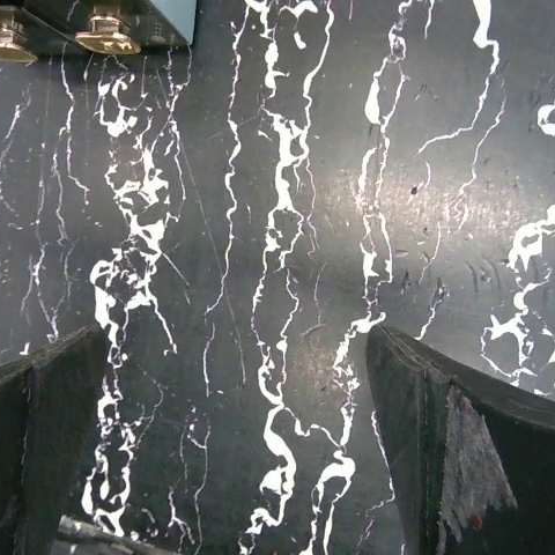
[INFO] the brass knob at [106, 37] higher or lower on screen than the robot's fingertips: higher
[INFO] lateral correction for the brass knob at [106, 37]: left
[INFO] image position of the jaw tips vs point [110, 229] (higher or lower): lower
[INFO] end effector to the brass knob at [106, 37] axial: 0.21 m
